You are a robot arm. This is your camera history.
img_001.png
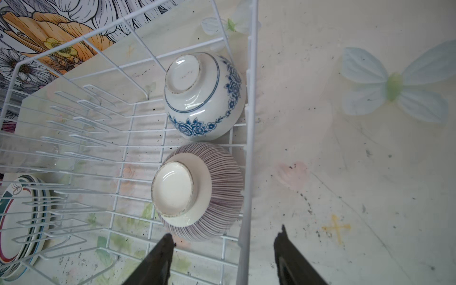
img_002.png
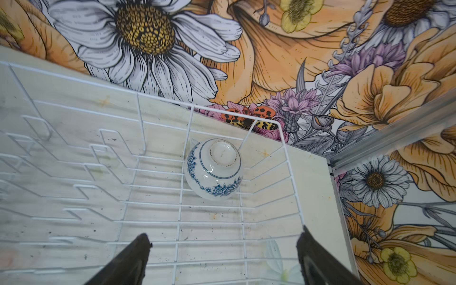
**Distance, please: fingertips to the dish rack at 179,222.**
Approx. 0.202 m

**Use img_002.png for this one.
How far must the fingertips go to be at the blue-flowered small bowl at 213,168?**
Approx. 0.165 m

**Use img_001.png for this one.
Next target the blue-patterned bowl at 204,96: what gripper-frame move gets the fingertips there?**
Left: 0.018 m; up: 0.059 m; forward: 0.117 m

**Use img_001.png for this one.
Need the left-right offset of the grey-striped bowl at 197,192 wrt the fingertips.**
Left: 0.022 m

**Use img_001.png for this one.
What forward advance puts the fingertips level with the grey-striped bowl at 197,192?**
Approx. 0.056 m

